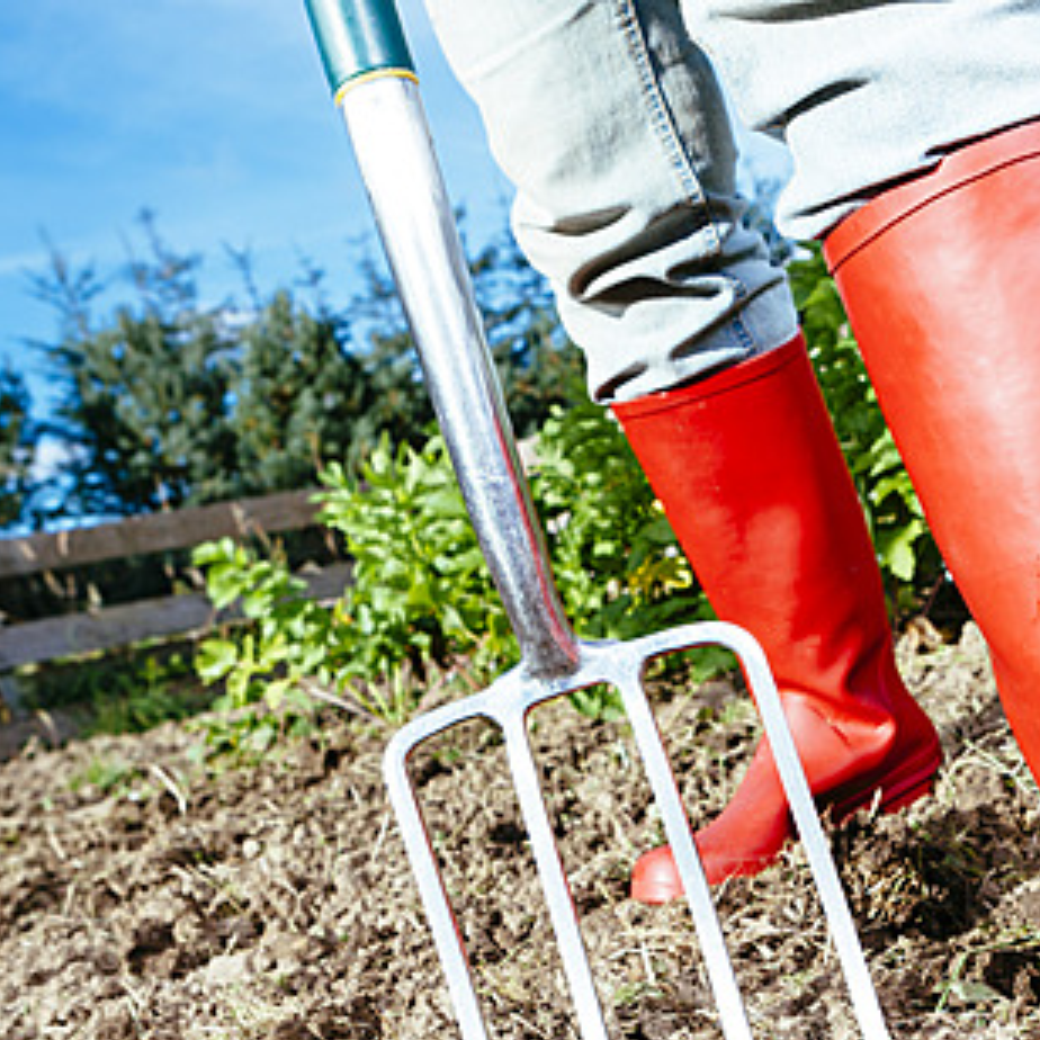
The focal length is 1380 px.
### Distance, the spot at pixel column 747, row 325 to the metal fork tine @ column 693, row 879? Answer in millimeters. Tell me briefly.
About 284 mm.

### Looking at this photo, what's the depth of the fork shaft @ column 457, row 356? Answer in millimeters. Answer in a sentence.
It's about 601 mm away.

### In terms of distance to the camera, which is greater: the metal fork tine @ column 693, row 879 or the spot at pixel column 747, row 325? Answer in a sentence.
I'd go with the spot at pixel column 747, row 325.

